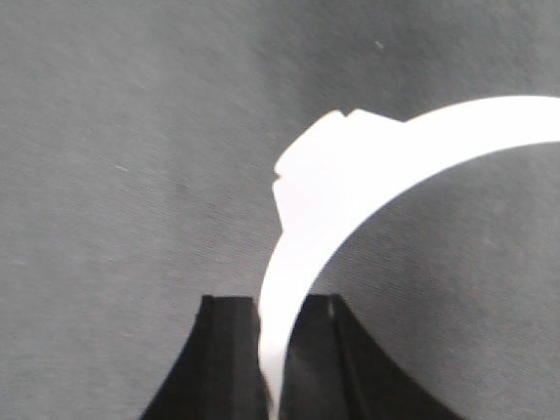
Pixel (408, 304) sits 9.8 in from the camera.
Pixel (282, 394) appears at a camera distance of 3.5 in.
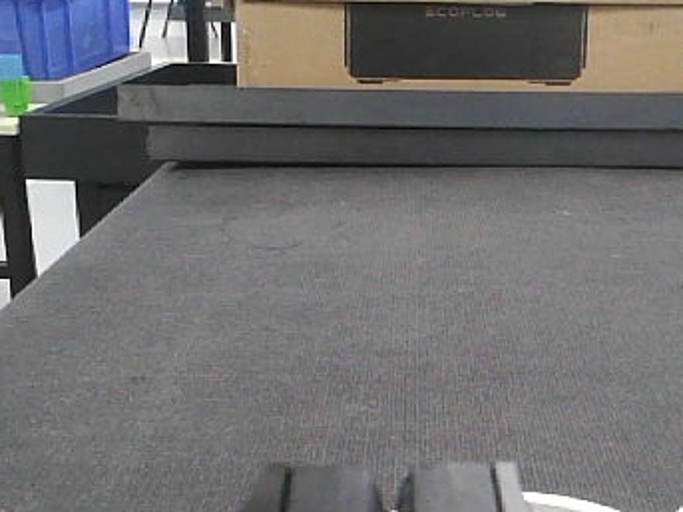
Pixel (371, 455) sits 17.9 in from the camera.
Pixel (106, 485) appears at a camera distance of 17.2 in.
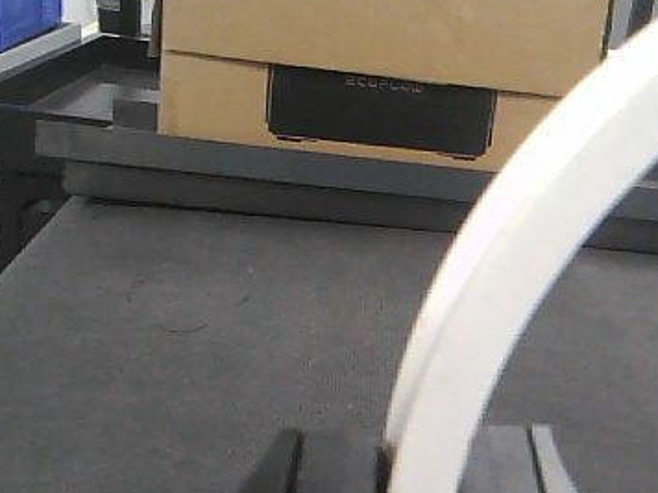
Pixel (311, 246) sits 35.8 in from the camera.
Pixel (570, 36) appears at a camera distance of 36.1 in.
